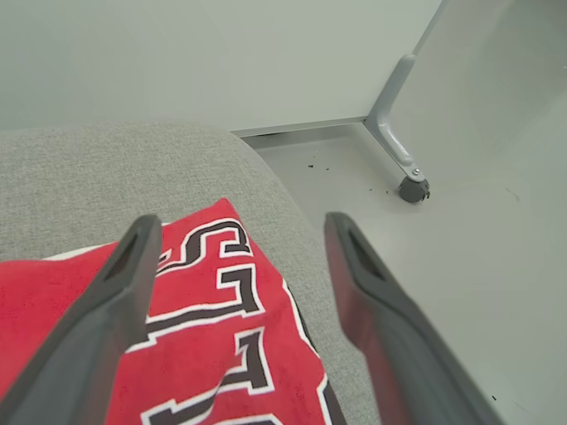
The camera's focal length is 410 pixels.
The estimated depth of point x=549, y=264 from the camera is 94.3 cm.
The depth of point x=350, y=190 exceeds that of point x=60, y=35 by 46.8 cm.
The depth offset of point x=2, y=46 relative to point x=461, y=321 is -35.3 cm.
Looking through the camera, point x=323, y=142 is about 100.7 cm away.
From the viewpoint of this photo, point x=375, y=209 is 90.6 cm away.
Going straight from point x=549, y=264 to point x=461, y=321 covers 30.8 cm.
